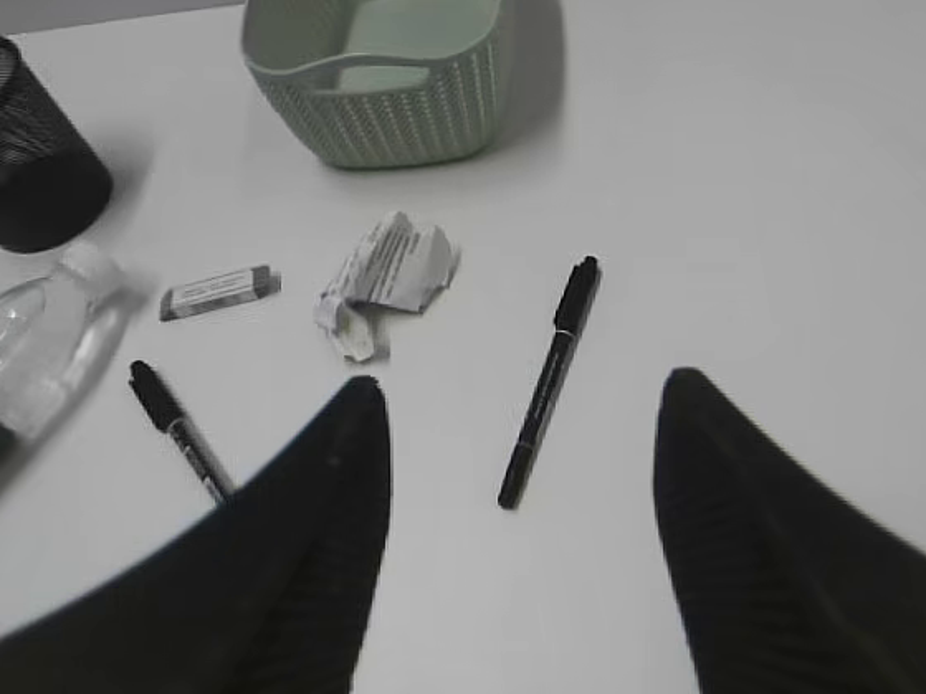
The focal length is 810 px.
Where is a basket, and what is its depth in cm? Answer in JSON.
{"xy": [381, 7], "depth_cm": 58.7}
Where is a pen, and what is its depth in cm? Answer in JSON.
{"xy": [571, 313], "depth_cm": 41.0}
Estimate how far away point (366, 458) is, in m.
0.105
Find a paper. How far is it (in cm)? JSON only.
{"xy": [402, 263], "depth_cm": 42.2}
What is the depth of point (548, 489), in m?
0.365
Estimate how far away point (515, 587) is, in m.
0.342
